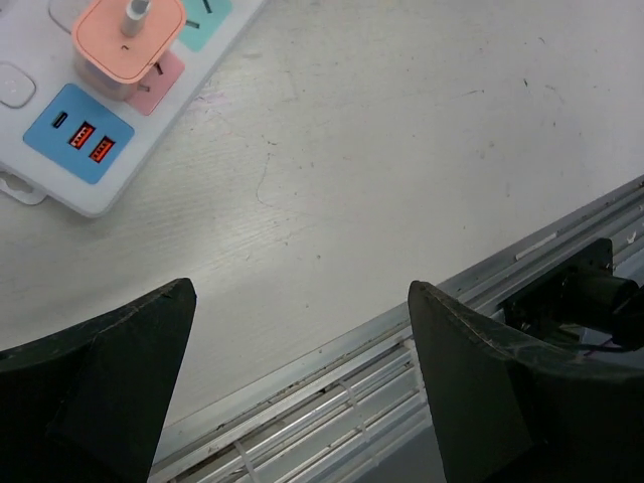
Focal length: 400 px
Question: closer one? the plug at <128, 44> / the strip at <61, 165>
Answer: plug

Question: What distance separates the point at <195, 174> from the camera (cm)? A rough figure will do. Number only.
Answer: 24

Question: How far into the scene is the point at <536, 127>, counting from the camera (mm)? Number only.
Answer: 393

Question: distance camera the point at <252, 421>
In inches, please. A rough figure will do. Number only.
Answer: 11

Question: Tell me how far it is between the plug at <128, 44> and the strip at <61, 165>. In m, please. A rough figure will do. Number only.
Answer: 0.07

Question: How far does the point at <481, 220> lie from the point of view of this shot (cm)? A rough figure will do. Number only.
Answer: 37

